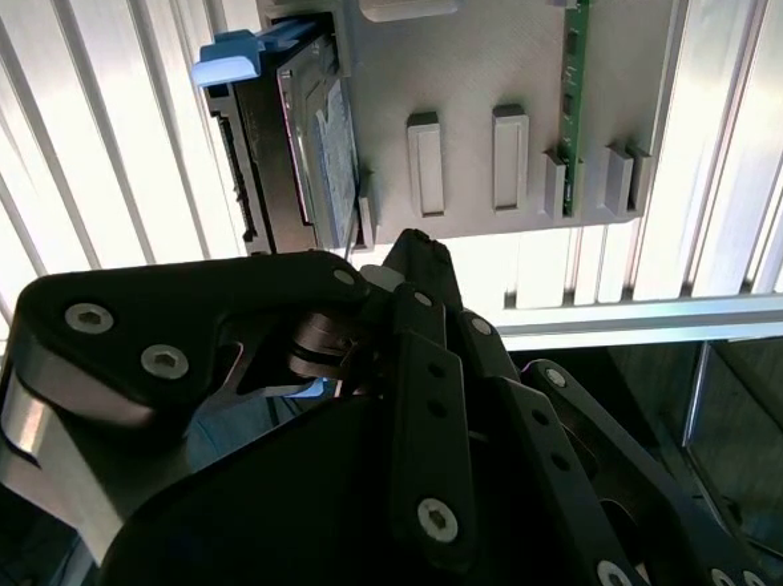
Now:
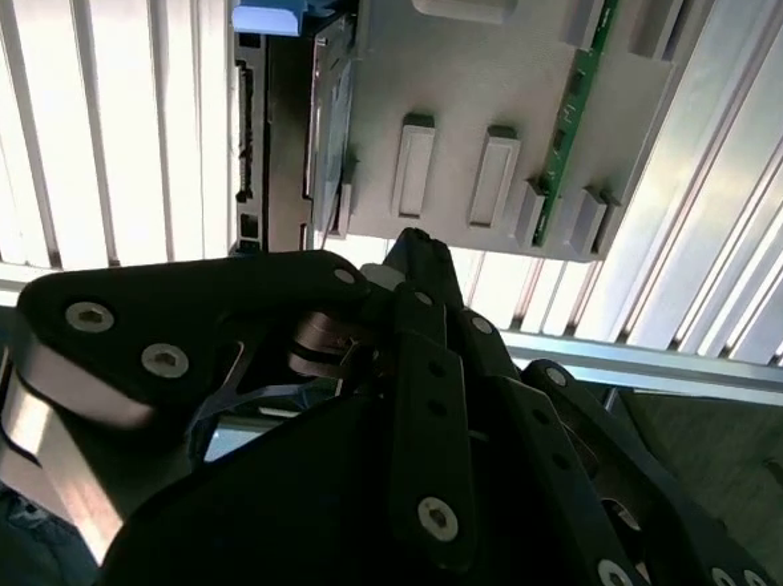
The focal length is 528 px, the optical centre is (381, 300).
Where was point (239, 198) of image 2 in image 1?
[246, 238]
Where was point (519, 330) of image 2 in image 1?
[572, 303]
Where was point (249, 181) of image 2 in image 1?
[251, 220]
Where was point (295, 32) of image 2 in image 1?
[254, 73]
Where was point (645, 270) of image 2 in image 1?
[695, 215]
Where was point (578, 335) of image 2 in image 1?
[637, 297]
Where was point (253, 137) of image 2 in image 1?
[244, 179]
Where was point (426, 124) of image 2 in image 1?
[429, 121]
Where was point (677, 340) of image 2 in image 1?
[748, 282]
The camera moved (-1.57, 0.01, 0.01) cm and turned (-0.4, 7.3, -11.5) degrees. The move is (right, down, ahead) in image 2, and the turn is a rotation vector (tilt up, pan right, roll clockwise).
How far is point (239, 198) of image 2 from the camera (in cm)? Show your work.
Match in image 1: (246, 238)
Lens distortion: small
Corrected for the turn = (246, 238) rotated by (0.4, -7.3, 11.5) degrees = (188, 198)
Shift in x = 188 − 239 = -51 px
Pixels from centre = 188 − 381 = -193 px
Depth = (focal length × move right − pixels from centre × move ahead) / shift = (528 × (-1.57) − (-193) × 0.01) / (-51) = (-828.96 − (-1.93)) / (-51) = -827.03 / (-51) = 16.2 cm
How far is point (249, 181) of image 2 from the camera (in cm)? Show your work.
Match in image 1: (251, 220)
Lens distortion: small
Corrected for the turn = (251, 220) rotated by (0.4, -7.3, 11.5) degrees = (197, 181)
Shift in x = 197 − 249 = -52 px
Pixels from centre = 197 − 381 = -184 px
Depth = (focal length × move right − pixels from centre × move ahead) / shift = (528 × (-1.57) − (-184) × 0.01) / (-52) = (-828.96 − (-1.84)) / (-52) = -827.12 / (-52) = 15.9 cm
